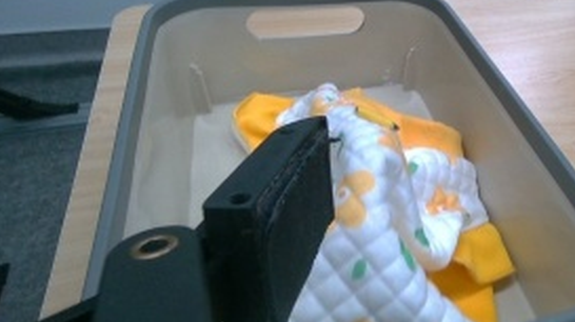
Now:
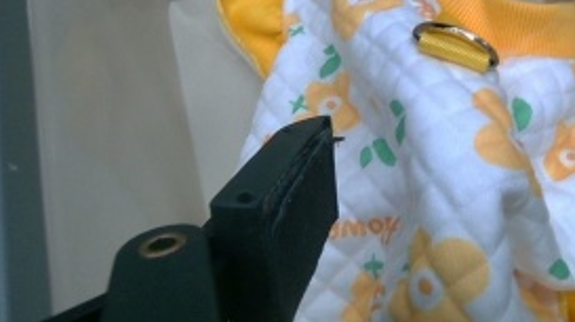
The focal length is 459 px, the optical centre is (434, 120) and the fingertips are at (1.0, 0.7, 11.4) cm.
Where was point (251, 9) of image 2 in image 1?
[254, 120]
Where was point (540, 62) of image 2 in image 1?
[428, 149]
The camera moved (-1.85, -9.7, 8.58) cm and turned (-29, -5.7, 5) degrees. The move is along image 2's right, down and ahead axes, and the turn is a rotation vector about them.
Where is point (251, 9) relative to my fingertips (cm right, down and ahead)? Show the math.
In image 1: (254, 120)
Lens distortion: small
With the camera's turn undone = (254, 120) rotated by (29, 5.7, -5) degrees = (276, -113)
Parallax in y = -113 - 9 = -122 px
Pixels from centre = -113 - 120 = -233 px
Depth = (focal length · move down - pixels from centre · move ahead) / parallax = (459 · (-9.7) - (-233) · 8.58) / (-122) = (-4452.3 - (-1999.14)) / (-122) = -2453.16 / (-122) = 20.1 cm
Right of the camera = (x - centre x) · depth / focal length = (251 - 434) · 20.1 / 459 = -8.0 cm
Down from the camera = (y - centre y) · depth / focal length = (9 - 120) · 20.1 / 459 = -4.9 cm
Offset = (right, down, depth) - fingertips = (-8.0, -4.9, 20.1) - (1.0, 0.7, 11.4) = (-9.0, -5.6, 8.7) cm
Between the fingers? no
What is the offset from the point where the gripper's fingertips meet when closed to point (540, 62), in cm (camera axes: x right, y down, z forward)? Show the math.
In image 1: (428, 149)
Lens distortion: small
With the camera's turn undone = (428, 149) rotated by (29, 5.7, -5) degrees = (468, -100)
Parallax in y = -100 - 62 = -162 px
Pixels from centre = -100 - 120 = -220 px
Depth = (focal length · move down - pixels from centre · move ahead) / parallax = (459 · (-9.7) - (-220) · 8.58) / (-162) = (-4452.3 - (-1887.6)) / (-162) = -2564.7 / (-162) = 15.8 cm
Right of the camera = (x - centre x) · depth / focal length = (540 - 434) · 15.8 / 459 = 3.6 cm
Down from the camera = (y - centre y) · depth / focal length = (62 - 120) · 15.8 / 459 = -2.0 cm
Offset = (right, down, depth) - fingertips = (3.6, -2.0, 15.8) - (1.0, 0.7, 11.4) = (2.6, -2.7, 4.4) cm
Between the fingers? no
